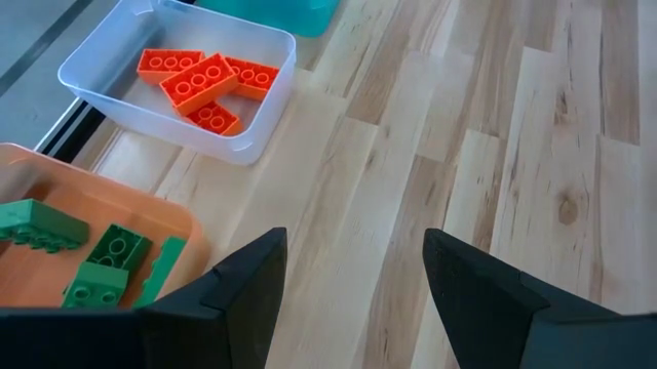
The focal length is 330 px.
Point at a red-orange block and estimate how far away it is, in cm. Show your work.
Location: (257, 75)
Endpoints: (244, 97), (252, 63)
Size in the image = √((252 - 244)² + (97 - 63)²) = 35 px
True size ≈ 3.7 cm
Distance = focal length · true size / size in the image = 330 · 3.7 / 35 = 34.9 cm
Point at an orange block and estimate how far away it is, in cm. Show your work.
Location: (206, 81)
Endpoints: (170, 101), (229, 67)
Size in the image = √((229 - 170)² + (101 - 67)²) = 68 px
True size ≈ 6.5 cm
Distance = focal length · true size / size in the image = 330 · 6.5 / 68 = 31.5 cm
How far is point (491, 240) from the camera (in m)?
0.298
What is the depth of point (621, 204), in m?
0.314
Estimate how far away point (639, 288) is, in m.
0.283
